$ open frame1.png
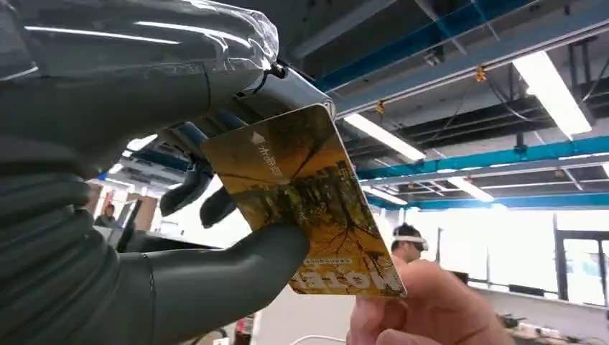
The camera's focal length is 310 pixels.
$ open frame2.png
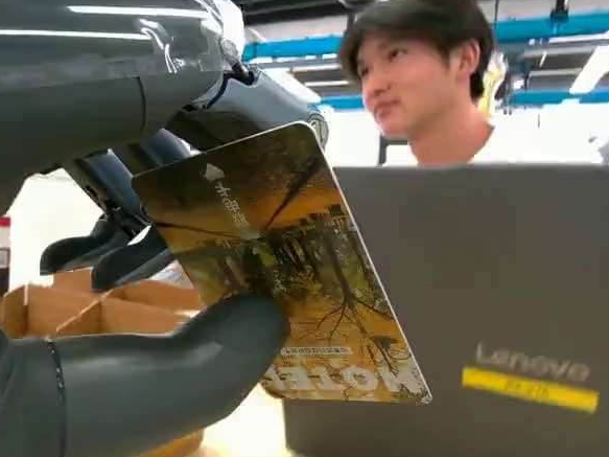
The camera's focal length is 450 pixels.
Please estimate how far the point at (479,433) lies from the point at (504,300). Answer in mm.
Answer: About 98 millimeters.
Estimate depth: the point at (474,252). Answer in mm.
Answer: About 276 millimeters.
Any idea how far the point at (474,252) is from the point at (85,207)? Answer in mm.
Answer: Just about 579 millimeters.
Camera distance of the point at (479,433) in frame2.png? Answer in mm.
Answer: I'd say 304 millimeters.
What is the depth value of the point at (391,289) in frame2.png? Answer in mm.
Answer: Close to 307 millimeters.
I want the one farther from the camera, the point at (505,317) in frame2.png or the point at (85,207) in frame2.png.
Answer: The more distant is the point at (85,207) in frame2.png.
